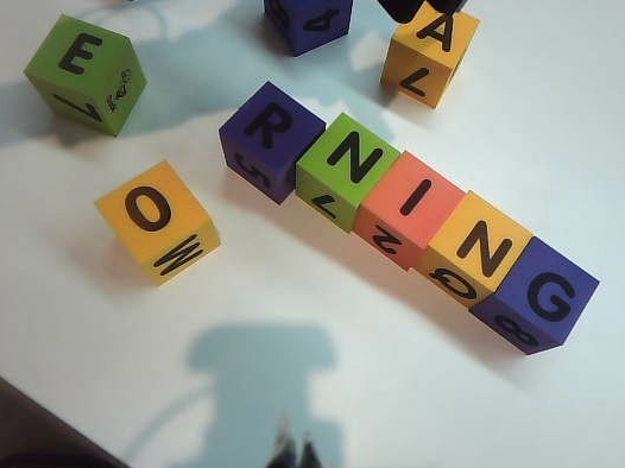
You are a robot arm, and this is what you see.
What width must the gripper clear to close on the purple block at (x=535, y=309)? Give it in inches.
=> 1.9 in.
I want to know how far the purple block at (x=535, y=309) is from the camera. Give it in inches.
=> 12.5 in.
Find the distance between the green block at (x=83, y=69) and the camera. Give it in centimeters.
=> 35.0 cm.
